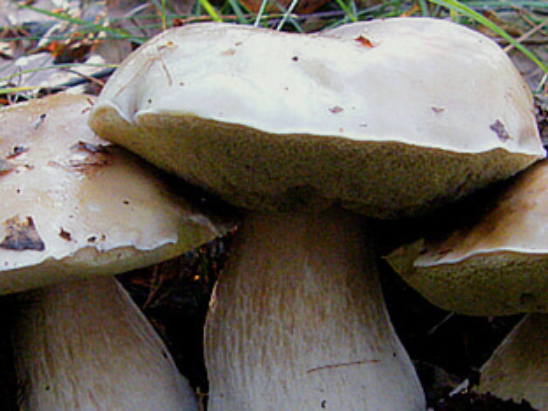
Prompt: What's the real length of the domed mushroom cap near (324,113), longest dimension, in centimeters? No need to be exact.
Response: Roughly 11 centimeters at its longest.

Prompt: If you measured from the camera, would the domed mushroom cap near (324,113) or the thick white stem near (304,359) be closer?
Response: The domed mushroom cap is the nearer one.

